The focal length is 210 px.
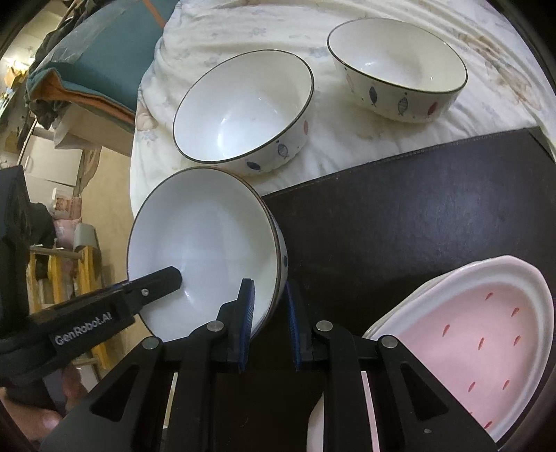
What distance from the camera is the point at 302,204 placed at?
15.3 centimetres

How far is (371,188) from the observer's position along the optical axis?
136 millimetres

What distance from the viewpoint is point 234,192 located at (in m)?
0.121

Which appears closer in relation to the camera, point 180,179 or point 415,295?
point 415,295

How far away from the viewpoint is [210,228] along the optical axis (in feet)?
0.486

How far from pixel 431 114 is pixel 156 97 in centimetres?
32.1

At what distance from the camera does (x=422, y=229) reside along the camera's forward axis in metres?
0.119

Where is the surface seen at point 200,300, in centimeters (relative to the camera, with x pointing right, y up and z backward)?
(-5.3, -5.3, -15.3)

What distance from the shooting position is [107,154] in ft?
4.145

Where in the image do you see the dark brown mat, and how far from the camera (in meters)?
[417,209], 0.122 meters

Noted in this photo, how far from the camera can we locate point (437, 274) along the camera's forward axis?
111 millimetres

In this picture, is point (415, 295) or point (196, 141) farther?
point (196, 141)

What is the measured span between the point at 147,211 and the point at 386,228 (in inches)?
6.47

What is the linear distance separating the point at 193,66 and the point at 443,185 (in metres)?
0.325

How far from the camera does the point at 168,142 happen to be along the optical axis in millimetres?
214

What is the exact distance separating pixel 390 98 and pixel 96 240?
1.673 metres

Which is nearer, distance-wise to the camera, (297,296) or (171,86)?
(297,296)

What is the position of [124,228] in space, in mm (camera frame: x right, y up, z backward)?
(-804, 18, -996)
